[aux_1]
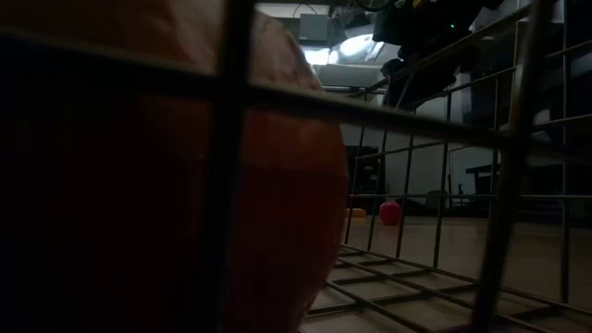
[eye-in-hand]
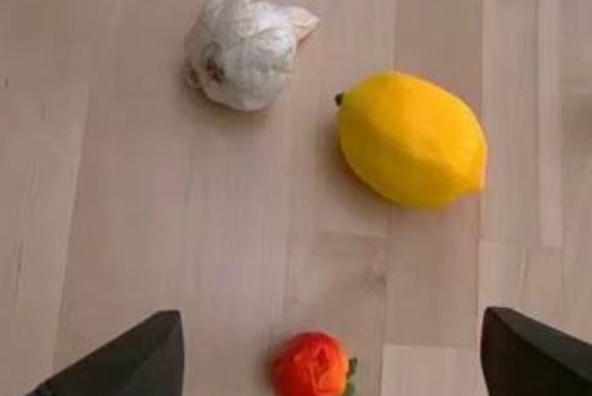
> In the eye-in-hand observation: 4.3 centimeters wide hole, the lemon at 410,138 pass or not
No.
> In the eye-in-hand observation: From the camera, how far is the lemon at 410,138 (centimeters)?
23.6 centimeters.
